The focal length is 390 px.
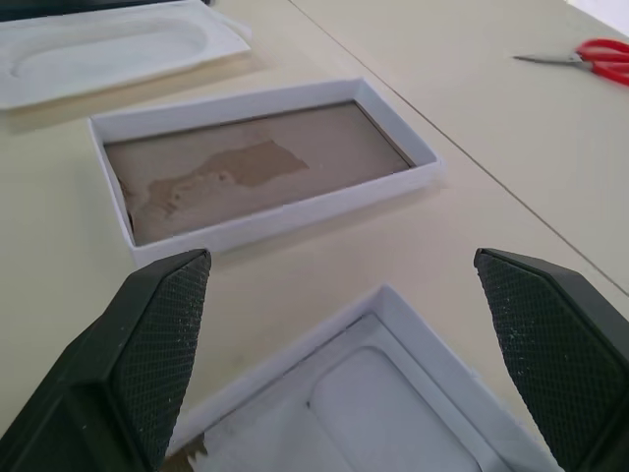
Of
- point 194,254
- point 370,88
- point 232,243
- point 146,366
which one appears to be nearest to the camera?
point 146,366

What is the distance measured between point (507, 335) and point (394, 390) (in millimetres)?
94

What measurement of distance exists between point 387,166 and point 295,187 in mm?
70

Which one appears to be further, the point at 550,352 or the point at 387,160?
the point at 387,160

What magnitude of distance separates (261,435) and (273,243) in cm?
9.4

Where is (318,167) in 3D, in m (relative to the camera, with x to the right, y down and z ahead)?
(0.006, -0.044, 0.251)

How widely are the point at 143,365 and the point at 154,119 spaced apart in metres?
0.209

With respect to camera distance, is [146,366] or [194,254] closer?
[146,366]

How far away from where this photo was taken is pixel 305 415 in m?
0.157

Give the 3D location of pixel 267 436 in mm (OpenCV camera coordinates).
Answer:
(-16, 78, 149)

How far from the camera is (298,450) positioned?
0.147 metres

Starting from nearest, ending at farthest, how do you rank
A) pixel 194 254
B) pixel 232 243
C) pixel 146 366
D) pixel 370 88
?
pixel 146 366 < pixel 194 254 < pixel 232 243 < pixel 370 88

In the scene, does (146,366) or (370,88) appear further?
(370,88)

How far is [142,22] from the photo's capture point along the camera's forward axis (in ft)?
1.041

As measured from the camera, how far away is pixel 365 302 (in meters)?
0.181

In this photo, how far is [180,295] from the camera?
0.079 m

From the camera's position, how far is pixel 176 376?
2.95 inches

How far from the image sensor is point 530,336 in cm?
7.7

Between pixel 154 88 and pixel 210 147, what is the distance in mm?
74

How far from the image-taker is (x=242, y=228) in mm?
196

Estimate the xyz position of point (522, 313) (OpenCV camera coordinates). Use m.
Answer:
(0.045, 0.016, 0.080)

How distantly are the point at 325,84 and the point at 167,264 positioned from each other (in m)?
0.240

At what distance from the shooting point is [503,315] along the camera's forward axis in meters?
0.088
